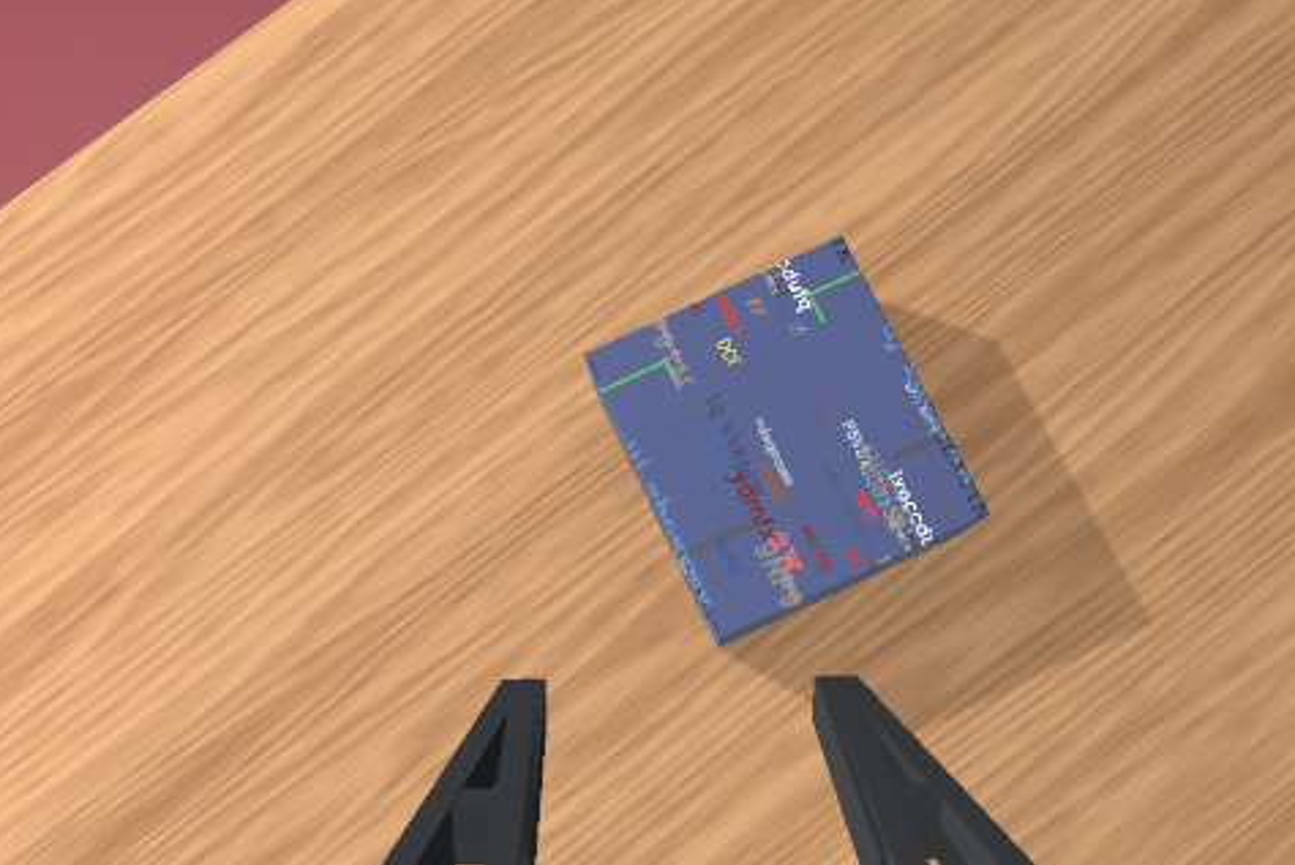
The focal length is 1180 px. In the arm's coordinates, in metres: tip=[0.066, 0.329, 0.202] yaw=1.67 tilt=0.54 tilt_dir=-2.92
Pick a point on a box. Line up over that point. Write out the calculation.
Box: at (783, 440)
Where the gripper would land: (688, 714)
Offset right in the image ≈ 0.036 m
Offset up in the image ≈ 0.094 m
Image right, in the arm's axes = (cos(yaw), sin(yaw)) = (cos(1.67), sin(1.67)) = (-0.099, 0.995)
Image up, in the arm's axes = (-sin(yaw), cos(yaw)) = (-0.995, -0.099)
Move = offset right × image right + offset up × image up = 0.036 × (-0.099, 0.995) + 0.094 × (-0.995, -0.099) = (-0.097, 0.027) m
Goal = tip + move = (0.066, 0.329) + (-0.097, 0.027) = (-0.031, 0.356) m
Length of the move = √((-0.097)² + 0.027²) = 0.101 m
Already lined up (within 0.02 m)? 0.101 ≥ 0.02, so no
